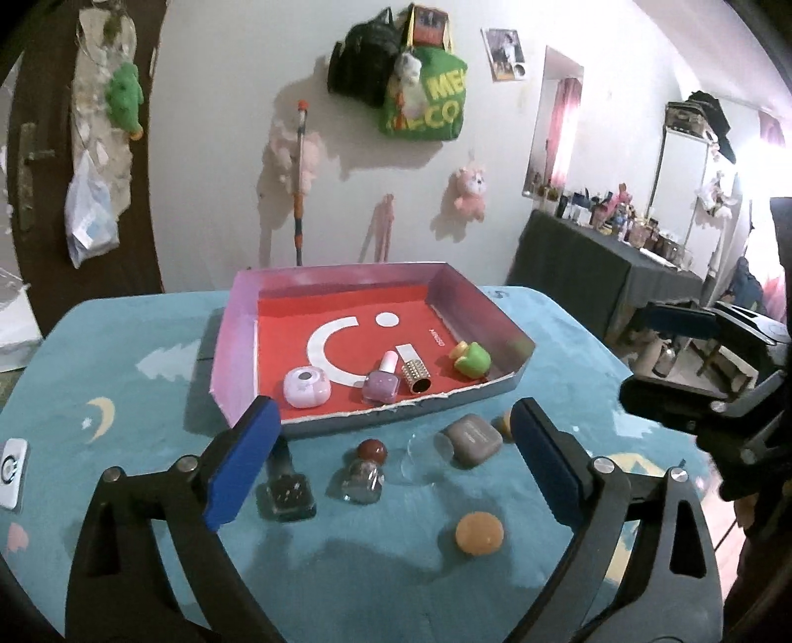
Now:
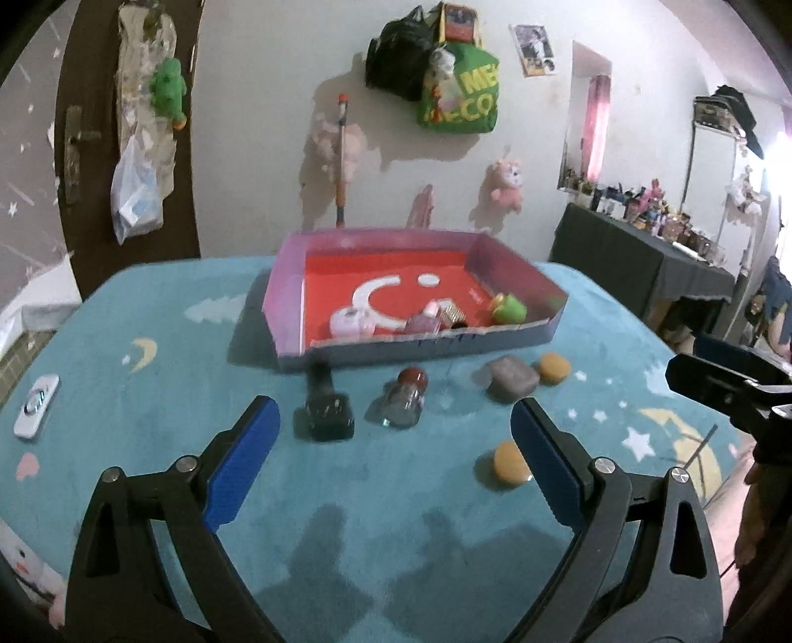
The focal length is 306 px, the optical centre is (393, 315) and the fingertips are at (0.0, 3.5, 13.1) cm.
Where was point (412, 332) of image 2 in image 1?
[370, 397]
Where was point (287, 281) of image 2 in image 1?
[239, 330]
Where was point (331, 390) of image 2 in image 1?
[290, 469]
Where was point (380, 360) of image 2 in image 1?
[338, 429]
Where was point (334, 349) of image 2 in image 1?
[289, 426]
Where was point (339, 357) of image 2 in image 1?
[296, 430]
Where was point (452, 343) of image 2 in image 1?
[412, 408]
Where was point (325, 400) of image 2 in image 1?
[285, 484]
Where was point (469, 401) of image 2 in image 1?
[431, 470]
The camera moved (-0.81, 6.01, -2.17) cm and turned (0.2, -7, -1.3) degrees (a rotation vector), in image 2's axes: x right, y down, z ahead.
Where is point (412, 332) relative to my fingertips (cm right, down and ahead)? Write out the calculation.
In image 1: (370, 397)
Lens distortion: small
With the camera's turn undone = (370, 397) rotated by (-0.2, 7, 1.3) degrees = (406, 398)
Shift in y = 398 - 332 = 66 px
Pixels from centre = 398 - 315 = 83 px
Depth = (focal length · move down - pixels from centre · move ahead) / shift = (306 · 6.01 - 83 · (-2.17)) / 66 = (1839.06 - (-180.11)) / 66 = 2019.17 / 66 = 30.6 cm
Right of the camera = (x - centre x) · depth / focal length = (412 - 393) · 30.6 / 306 = 1.9 cm
Down from the camera = (y - centre y) · depth / focal length = (332 - 315) · 30.6 / 306 = 1.7 cm
Offset = (right, down, depth) - fingertips = (1.9, 1.7, 30.6) - (0.0, 3.5, 13.1) = (1.9, -1.8, 17.5) cm
Would the fingertips close on that exact spot? no
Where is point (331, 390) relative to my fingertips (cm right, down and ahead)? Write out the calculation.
In image 1: (290, 469)
Lens distortion: too large to triangulate
Estimated depth ≈ 24.4 cm
Right of the camera ≈ -5.1 cm
Down from the camera ≈ 6.2 cm
Offset = (right, down, depth) - fingertips = (-5.1, 6.2, 24.4) - (0.0, 3.5, 13.1) = (-5.1, 2.7, 11.3) cm
Would the fingertips close on that exact spot? no
